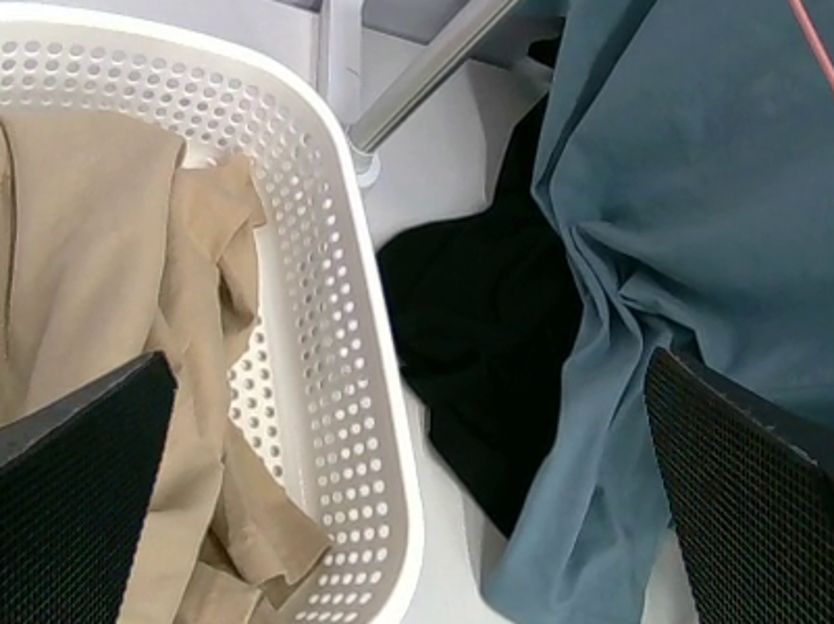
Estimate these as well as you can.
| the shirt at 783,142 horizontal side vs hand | Right |
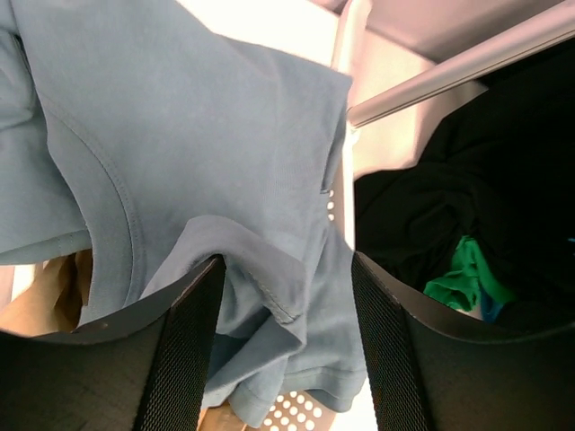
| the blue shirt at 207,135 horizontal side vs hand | Left |
